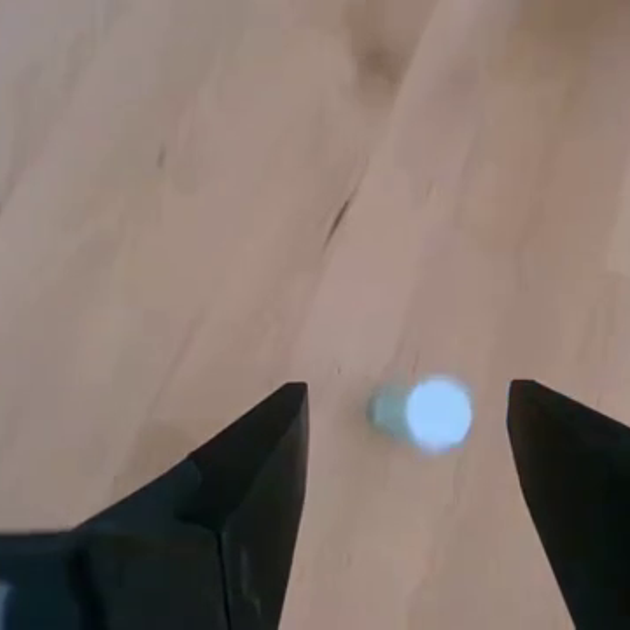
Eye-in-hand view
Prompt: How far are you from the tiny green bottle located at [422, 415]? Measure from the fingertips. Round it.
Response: 0.11 meters.

